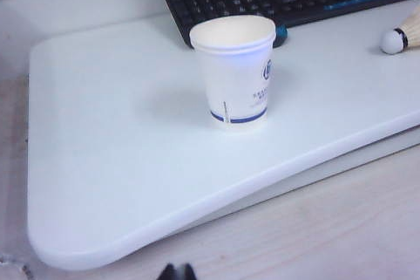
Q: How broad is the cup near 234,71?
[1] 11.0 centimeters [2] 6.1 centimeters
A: 2
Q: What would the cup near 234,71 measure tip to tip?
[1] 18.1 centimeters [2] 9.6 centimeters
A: 2
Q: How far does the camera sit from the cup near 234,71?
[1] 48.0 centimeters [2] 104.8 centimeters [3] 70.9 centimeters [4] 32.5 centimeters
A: 4
